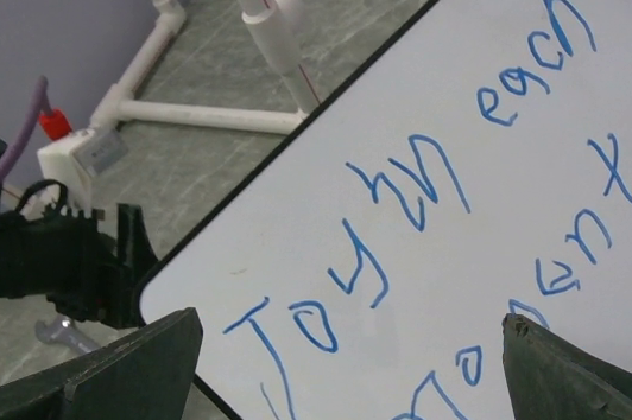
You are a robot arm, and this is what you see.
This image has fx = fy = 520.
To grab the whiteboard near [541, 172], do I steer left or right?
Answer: Pretty sure it's right.
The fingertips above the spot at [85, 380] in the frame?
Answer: Yes.
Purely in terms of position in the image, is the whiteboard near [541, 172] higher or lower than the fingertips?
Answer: In the image, the whiteboard near [541, 172] appears higher than the fingertips.
